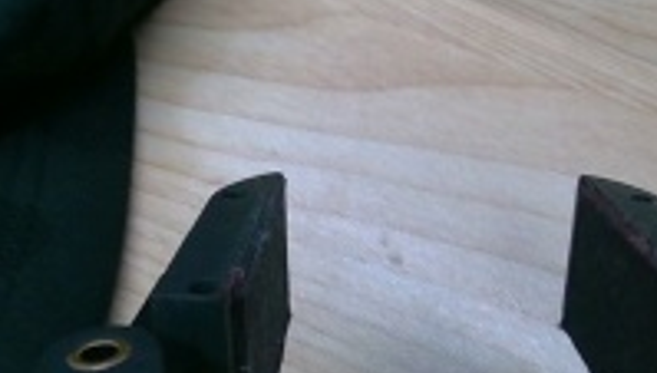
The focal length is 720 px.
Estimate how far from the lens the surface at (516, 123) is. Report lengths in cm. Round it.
16 centimetres
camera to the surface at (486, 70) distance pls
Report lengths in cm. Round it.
17 centimetres
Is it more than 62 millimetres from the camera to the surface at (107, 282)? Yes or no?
yes
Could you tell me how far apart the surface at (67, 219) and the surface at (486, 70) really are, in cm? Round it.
10 centimetres
